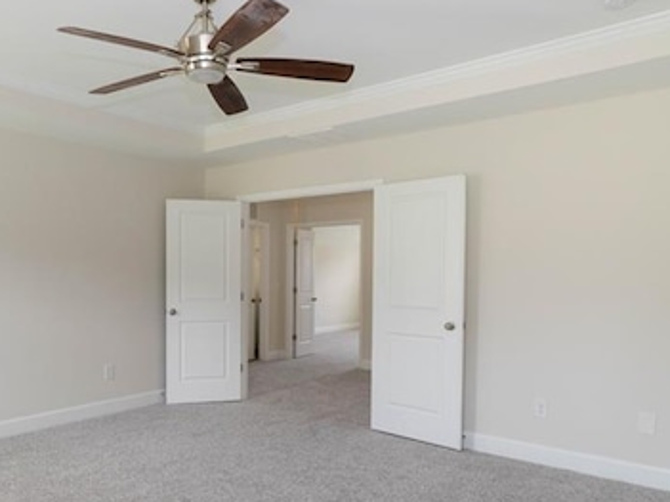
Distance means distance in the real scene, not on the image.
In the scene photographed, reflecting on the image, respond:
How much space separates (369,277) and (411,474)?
4.49 m

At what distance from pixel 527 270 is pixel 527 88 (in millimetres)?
1252

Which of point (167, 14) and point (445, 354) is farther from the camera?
point (445, 354)

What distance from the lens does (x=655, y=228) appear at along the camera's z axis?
3.83m

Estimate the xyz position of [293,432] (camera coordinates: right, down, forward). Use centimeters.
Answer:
(-36, 150, 449)

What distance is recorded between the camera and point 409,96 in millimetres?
4125

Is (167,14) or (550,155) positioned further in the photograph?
(550,155)

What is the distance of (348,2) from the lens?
9.57ft

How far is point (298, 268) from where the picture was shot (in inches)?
346

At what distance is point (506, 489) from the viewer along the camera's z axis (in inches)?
139

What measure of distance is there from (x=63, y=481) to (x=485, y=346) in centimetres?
311

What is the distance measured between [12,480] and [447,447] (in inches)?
121

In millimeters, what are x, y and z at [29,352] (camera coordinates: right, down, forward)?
(-2509, 830, 4183)

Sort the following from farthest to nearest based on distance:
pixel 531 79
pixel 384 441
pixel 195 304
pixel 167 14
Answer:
1. pixel 195 304
2. pixel 384 441
3. pixel 531 79
4. pixel 167 14

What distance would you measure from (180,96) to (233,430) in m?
2.69

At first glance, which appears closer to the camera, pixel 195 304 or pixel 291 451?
pixel 291 451

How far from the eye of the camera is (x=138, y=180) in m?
5.17

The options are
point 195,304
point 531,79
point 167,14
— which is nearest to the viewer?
point 167,14

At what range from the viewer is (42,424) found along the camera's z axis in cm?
422

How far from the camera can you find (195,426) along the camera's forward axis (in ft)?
14.8

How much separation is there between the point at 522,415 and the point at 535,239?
4.11 feet

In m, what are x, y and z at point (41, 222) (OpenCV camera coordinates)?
(-2.44, -0.24, 4.31)

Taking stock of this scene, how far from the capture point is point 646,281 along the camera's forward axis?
3.85m
